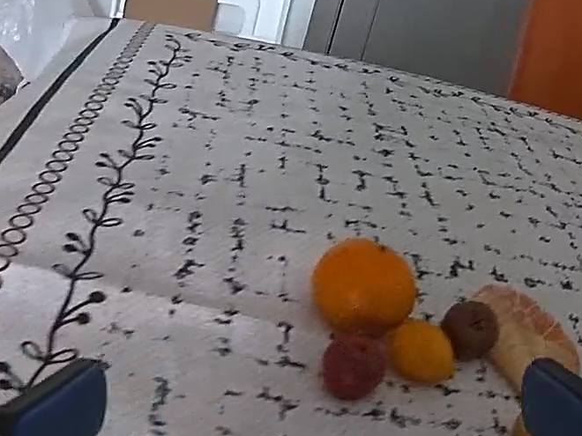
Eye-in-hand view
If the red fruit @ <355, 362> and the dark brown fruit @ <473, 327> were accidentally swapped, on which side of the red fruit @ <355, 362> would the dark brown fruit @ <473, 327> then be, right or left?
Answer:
Left
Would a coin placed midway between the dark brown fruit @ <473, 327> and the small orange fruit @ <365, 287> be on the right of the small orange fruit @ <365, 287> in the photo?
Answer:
Yes
